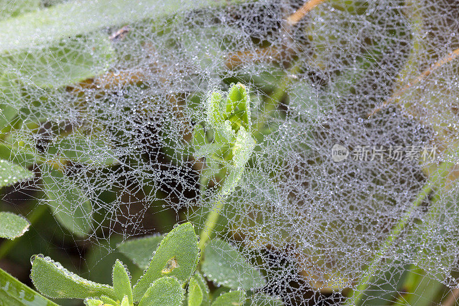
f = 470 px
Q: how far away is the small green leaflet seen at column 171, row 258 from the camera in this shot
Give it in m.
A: 0.072 m.
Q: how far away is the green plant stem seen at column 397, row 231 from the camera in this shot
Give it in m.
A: 0.096 m.
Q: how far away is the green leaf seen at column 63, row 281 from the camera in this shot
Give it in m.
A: 0.069 m.
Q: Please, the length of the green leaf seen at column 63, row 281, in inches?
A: 0.5 in.
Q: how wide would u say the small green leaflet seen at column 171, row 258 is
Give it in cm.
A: 0.7 cm.
